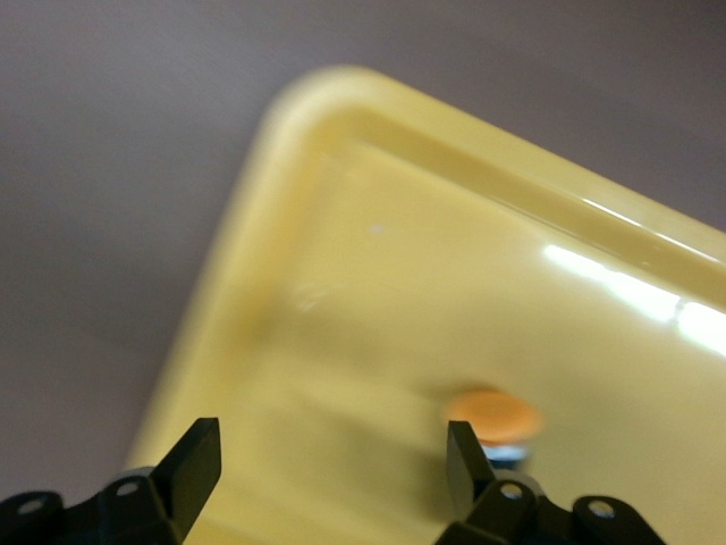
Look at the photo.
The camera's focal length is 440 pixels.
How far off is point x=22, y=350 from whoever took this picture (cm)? about 22.5 cm
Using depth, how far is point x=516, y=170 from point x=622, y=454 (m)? about 0.158 m
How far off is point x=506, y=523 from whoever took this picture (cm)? about 9.5 cm
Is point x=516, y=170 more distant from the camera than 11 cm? yes
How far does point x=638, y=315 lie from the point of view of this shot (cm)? about 21.3 cm
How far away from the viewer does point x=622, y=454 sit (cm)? about 22.4 cm
